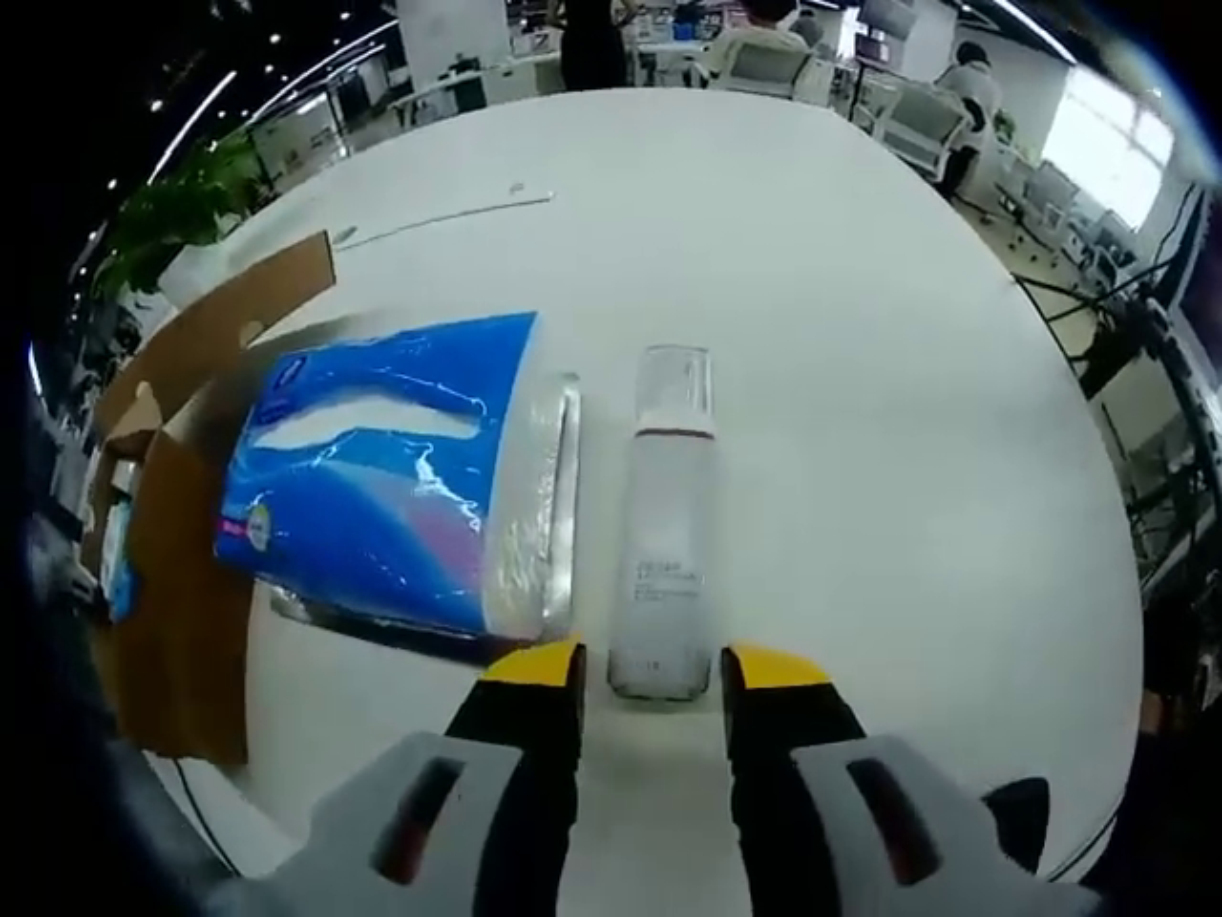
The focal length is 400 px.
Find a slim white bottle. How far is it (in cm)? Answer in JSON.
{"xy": [659, 660], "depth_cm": 10.0}
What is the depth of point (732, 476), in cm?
15.2
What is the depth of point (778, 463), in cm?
15.4
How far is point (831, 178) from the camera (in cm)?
29.5
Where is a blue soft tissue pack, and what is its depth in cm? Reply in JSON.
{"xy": [363, 520], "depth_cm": 8.3}
